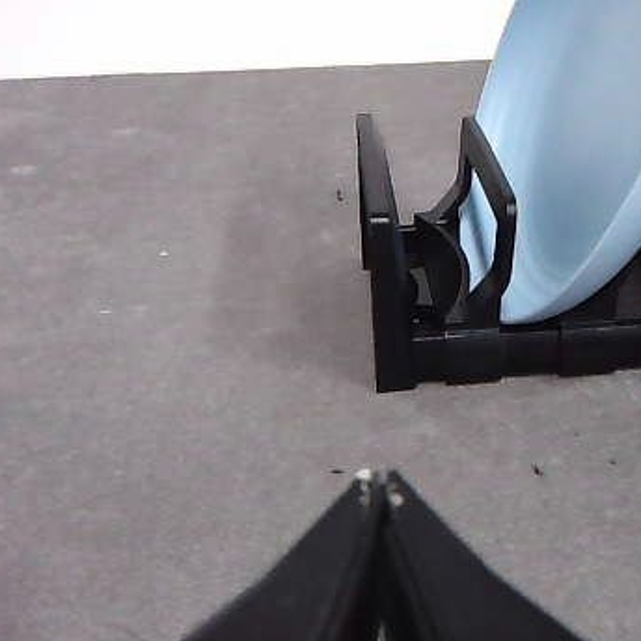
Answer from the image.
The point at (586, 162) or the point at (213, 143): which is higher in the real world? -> It's the point at (586, 162).
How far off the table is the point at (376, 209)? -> Its height is 7.9 cm.
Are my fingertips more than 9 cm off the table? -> yes
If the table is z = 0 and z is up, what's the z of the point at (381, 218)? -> It's 7.8 cm up.
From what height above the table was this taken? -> The camera is at 21.5 cm.
